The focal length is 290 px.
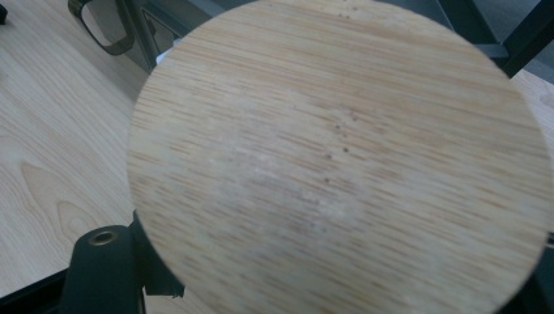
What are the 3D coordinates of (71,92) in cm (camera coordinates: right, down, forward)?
(-22.0, -6.9, 30.2)

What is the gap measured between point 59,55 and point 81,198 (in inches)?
7.62

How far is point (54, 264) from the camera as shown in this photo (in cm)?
21.6

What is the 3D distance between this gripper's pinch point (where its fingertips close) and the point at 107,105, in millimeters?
268

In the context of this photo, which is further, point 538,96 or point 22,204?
point 538,96

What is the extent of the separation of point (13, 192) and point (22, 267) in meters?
0.068

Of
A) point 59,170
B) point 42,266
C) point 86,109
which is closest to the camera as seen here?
point 42,266

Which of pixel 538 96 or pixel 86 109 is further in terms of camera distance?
pixel 538 96

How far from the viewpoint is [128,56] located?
326 mm

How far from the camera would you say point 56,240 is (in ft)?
0.738

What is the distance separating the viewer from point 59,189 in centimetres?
24.6

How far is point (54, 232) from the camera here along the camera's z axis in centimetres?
22.7

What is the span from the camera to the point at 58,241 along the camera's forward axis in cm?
22.5

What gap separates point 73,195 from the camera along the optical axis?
0.799 feet

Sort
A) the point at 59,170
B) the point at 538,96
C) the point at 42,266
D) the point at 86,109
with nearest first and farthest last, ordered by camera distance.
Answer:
1. the point at 42,266
2. the point at 59,170
3. the point at 86,109
4. the point at 538,96

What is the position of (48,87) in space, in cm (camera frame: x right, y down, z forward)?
(-24.5, -7.5, 30.3)

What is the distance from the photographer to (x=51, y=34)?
0.343 m

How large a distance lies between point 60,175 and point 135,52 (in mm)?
140

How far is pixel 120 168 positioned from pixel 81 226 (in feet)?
0.190

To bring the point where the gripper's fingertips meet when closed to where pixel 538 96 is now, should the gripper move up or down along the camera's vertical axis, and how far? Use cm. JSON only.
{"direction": "up", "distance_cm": 7.9}

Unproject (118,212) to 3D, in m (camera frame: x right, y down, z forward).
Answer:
(-0.134, 0.047, 0.240)

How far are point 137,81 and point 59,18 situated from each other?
0.159 metres

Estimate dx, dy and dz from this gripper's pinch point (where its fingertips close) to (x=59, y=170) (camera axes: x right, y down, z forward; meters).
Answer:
(-0.205, 0.006, 0.143)

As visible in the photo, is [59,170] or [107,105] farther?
[107,105]

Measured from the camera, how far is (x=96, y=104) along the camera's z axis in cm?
29.6

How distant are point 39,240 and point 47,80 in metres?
0.182
